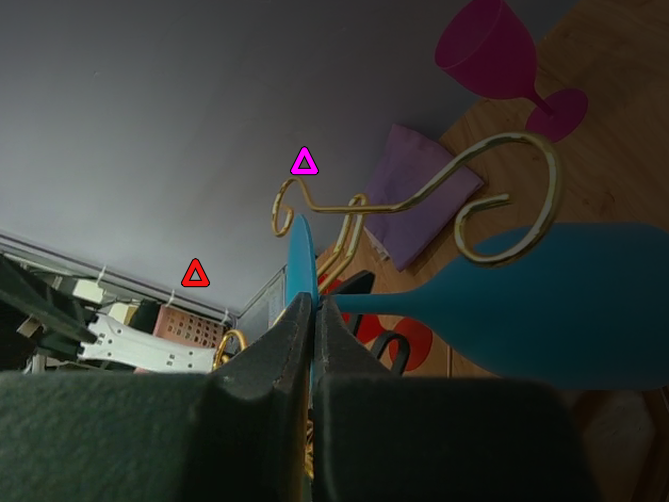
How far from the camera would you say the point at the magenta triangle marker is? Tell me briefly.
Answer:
Maybe 75.4 cm.
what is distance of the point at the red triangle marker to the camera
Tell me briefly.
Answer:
Depth: 94.8 cm.
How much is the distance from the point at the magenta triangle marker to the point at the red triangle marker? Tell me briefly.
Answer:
39.0 cm or so.
